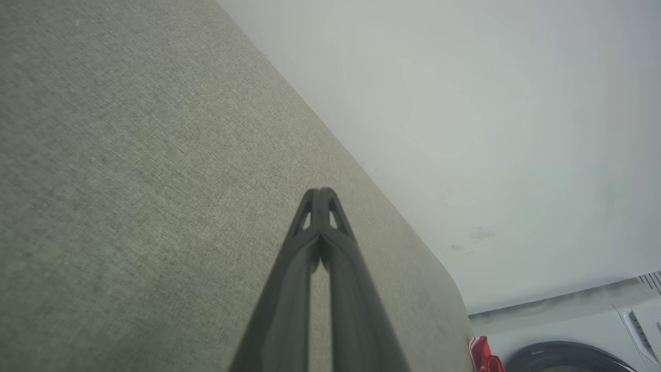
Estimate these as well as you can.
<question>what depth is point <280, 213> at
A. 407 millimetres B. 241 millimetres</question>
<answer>B</answer>
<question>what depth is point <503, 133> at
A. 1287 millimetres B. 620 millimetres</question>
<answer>B</answer>
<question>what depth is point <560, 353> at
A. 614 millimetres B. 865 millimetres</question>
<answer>B</answer>
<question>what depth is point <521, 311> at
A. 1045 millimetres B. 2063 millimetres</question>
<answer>A</answer>
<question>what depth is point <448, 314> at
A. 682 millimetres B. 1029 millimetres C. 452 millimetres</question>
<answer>C</answer>
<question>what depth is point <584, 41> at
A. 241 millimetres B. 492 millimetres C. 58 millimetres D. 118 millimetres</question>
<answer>B</answer>
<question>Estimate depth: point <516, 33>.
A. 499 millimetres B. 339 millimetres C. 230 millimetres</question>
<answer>A</answer>
